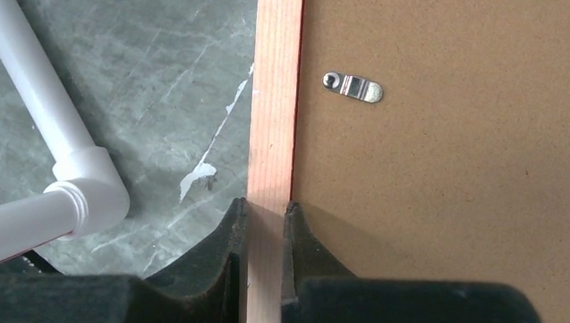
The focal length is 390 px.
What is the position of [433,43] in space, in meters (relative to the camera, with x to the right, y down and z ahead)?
(0.057, -0.046, 0.149)

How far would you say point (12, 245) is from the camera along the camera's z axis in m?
0.169

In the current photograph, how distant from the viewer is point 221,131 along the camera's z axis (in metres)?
0.238

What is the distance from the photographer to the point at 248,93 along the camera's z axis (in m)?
0.232

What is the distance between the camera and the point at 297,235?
10.3 centimetres

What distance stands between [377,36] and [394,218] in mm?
72

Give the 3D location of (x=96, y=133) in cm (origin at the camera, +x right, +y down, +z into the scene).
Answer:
(-12.8, -1.9, 26.2)

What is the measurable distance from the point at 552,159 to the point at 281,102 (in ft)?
0.373

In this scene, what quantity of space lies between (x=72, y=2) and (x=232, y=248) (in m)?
0.244

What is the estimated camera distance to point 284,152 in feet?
0.466

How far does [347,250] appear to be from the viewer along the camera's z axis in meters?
0.157

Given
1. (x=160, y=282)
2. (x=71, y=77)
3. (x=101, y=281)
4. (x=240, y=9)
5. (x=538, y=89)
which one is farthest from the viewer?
(x=71, y=77)

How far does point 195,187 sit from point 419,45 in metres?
0.158

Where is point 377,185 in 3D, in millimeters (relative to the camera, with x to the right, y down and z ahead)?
(37, 10, 155)

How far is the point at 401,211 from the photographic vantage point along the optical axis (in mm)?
156

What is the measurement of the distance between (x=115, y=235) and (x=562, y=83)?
26.6 centimetres

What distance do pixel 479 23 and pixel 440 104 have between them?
3.4 cm

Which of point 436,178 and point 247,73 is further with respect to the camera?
point 247,73

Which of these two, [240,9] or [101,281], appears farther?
[240,9]

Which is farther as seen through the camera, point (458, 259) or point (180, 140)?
point (180, 140)

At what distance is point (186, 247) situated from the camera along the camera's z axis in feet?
0.829

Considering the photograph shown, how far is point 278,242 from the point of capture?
5.62 inches

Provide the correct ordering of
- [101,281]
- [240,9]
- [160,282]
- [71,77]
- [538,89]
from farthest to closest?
[71,77] → [240,9] → [538,89] → [160,282] → [101,281]
